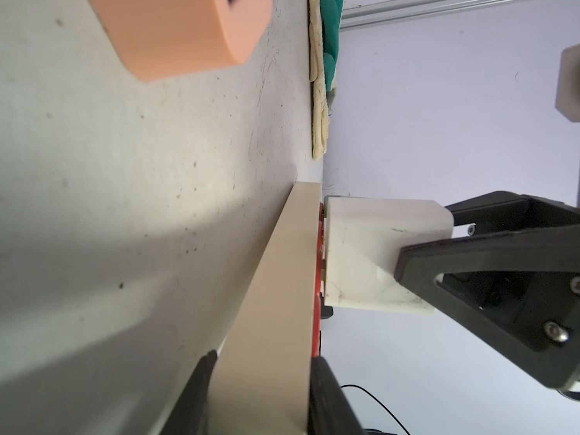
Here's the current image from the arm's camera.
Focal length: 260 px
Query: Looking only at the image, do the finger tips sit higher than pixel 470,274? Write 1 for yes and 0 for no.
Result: 0
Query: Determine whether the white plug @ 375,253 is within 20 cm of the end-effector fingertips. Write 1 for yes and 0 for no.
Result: 1
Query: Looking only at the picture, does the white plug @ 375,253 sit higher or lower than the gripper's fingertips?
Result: higher
